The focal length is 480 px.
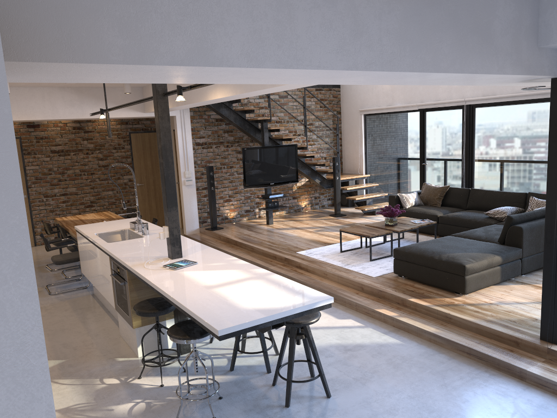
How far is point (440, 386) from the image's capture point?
12.1 feet

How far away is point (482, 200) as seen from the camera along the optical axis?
7.63 m

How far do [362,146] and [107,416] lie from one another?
8.24m

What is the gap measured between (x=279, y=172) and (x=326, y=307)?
6.24 meters

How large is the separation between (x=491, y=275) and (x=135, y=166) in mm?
7670

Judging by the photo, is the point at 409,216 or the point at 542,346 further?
the point at 409,216

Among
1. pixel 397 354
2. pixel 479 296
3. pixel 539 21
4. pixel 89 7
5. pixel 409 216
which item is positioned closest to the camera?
pixel 89 7

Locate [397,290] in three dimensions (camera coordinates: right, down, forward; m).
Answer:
(1.29, 0.81, 5.24)

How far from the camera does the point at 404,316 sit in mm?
4788

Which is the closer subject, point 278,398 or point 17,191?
point 17,191

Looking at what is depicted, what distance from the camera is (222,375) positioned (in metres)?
4.02

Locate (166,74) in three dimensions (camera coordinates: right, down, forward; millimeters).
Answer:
(-504, -639, 2177)

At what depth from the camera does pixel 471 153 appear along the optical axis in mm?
8358

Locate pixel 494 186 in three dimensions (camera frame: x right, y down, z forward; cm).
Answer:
(363, -49, 809)

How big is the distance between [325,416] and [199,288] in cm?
126

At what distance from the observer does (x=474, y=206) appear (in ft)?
25.4

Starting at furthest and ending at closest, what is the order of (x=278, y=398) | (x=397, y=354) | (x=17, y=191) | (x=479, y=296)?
(x=479, y=296)
(x=397, y=354)
(x=278, y=398)
(x=17, y=191)

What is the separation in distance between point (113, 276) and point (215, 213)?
4.60 metres

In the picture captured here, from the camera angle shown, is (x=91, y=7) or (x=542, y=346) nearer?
(x=91, y=7)

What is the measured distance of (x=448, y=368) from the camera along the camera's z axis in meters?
3.94

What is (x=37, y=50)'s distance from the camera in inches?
65.2

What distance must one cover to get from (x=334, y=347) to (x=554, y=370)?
1750mm

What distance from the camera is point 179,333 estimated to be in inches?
131
